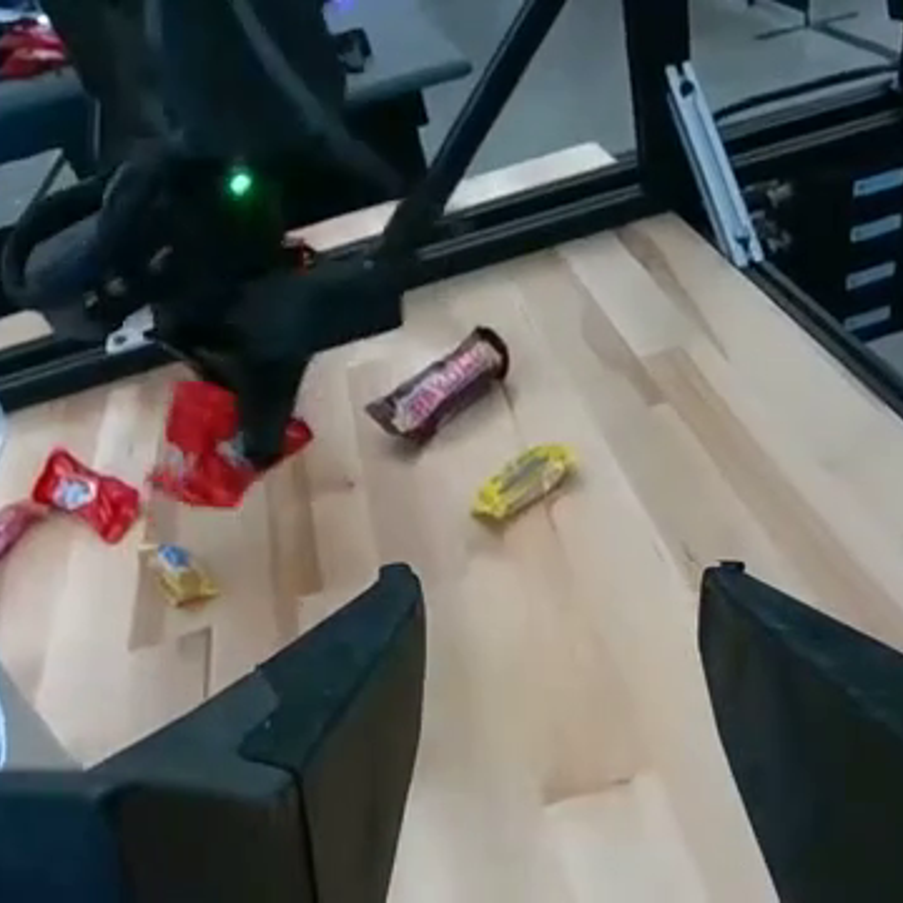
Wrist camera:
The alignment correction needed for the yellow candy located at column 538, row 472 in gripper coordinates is 0.01 meters to the right and 0.09 meters down.
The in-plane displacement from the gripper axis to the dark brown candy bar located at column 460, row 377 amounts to 0.03 meters to the left and 0.06 meters down.
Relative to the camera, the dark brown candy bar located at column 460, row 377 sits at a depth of 0.48 meters.
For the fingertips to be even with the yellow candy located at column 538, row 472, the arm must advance 0.30 meters.
